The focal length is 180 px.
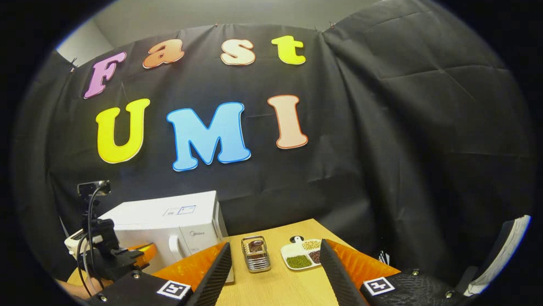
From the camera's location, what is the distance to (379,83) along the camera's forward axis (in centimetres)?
67.4

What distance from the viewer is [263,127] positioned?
0.799 m

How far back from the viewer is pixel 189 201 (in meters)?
0.516

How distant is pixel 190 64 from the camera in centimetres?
73.3

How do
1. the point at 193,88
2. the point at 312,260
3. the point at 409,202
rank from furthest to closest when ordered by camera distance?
the point at 193,88 > the point at 409,202 > the point at 312,260

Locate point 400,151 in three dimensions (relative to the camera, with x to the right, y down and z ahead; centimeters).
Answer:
(55.5, -2.1, 62.3)

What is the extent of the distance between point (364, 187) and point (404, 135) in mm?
386

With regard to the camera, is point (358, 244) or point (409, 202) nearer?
point (409, 202)

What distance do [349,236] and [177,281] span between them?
3.004 ft

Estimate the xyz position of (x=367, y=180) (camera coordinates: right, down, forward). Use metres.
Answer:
(0.499, 0.152, 0.814)

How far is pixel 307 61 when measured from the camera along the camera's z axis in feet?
3.012

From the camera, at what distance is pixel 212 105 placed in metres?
0.748

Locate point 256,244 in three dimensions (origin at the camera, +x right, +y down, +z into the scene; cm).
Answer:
(-4.6, 29.9, 45.2)

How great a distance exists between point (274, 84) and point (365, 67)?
1.623 ft

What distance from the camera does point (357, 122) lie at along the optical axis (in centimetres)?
84.7

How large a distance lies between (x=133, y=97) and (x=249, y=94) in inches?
23.10

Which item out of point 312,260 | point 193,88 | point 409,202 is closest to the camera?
point 312,260

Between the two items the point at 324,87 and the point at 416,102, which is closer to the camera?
the point at 416,102

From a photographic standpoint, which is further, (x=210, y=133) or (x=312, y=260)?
(x=210, y=133)

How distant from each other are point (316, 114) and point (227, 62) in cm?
55.2

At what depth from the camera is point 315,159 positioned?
0.839 metres

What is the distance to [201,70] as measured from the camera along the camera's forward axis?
2.448 ft

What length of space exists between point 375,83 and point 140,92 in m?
1.137
